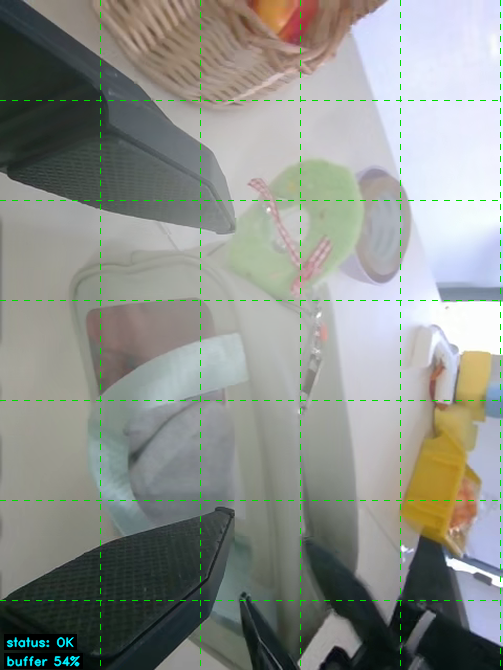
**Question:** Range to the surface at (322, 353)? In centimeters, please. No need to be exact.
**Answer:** 22

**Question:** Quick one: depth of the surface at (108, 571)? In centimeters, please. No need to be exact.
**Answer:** 8

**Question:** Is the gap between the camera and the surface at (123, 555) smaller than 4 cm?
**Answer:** No

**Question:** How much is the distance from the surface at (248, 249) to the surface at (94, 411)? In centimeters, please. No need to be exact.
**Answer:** 11

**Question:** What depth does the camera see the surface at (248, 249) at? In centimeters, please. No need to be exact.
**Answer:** 20

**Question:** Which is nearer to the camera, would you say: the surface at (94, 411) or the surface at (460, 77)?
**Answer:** surface at (94, 411)

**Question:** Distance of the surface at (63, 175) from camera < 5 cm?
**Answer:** No

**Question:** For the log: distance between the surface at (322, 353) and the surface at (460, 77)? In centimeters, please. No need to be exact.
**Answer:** 71

